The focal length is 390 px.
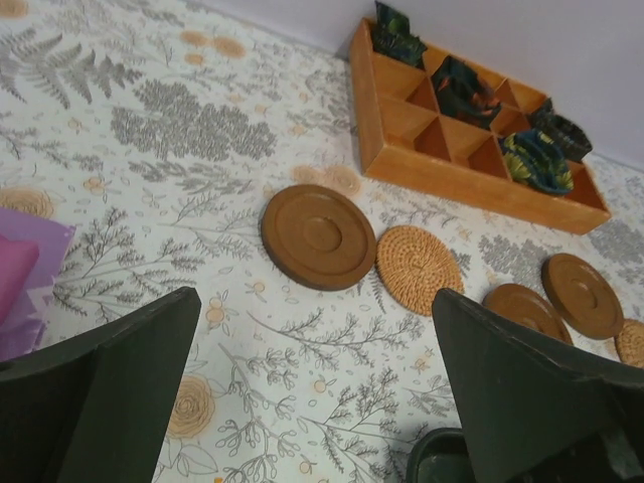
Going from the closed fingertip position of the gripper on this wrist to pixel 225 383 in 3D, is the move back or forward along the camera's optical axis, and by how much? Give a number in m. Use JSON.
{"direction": "forward", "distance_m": 0.115}

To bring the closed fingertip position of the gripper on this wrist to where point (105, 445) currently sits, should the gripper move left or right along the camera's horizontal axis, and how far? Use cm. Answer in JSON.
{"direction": "left", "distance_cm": 4.6}

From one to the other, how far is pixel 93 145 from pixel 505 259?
43.4 centimetres

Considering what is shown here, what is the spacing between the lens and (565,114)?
0.68 metres

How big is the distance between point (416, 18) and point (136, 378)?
1.931 ft

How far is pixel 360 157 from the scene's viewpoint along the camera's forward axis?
447mm

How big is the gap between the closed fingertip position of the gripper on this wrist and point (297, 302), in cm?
17.2

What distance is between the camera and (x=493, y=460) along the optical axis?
0.328ft

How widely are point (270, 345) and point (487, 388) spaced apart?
0.21 m

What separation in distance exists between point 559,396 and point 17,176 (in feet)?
1.15

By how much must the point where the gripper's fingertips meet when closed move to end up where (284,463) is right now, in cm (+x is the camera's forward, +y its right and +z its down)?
(10.3, -2.2, 12.2)

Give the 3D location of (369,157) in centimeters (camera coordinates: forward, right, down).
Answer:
(42.1, 4.9, -9.6)

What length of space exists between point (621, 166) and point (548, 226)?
365mm

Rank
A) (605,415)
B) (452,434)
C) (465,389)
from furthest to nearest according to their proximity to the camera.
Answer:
(452,434)
(465,389)
(605,415)

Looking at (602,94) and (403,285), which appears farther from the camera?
(602,94)

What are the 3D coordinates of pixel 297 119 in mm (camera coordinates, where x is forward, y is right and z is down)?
(441, -31, -144)

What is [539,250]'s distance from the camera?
0.49 meters

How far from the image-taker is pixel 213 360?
0.27 m

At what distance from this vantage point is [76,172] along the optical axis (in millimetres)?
303

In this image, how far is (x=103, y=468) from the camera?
86mm

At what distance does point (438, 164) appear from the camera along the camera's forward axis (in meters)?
0.42

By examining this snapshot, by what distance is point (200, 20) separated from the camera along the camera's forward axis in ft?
1.55

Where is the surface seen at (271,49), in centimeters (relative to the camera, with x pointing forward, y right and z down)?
(49.5, -6.8, -25.1)

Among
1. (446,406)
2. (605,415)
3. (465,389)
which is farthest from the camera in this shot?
(446,406)

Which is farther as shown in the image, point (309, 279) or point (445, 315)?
point (309, 279)

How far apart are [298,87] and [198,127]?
15.4 centimetres
